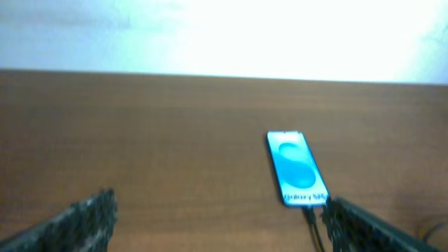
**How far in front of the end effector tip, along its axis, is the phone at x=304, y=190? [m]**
0.201 meters

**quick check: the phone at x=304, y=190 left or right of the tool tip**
right

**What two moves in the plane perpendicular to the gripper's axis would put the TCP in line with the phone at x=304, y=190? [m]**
right: 0.124 meters and down: 0.170 meters

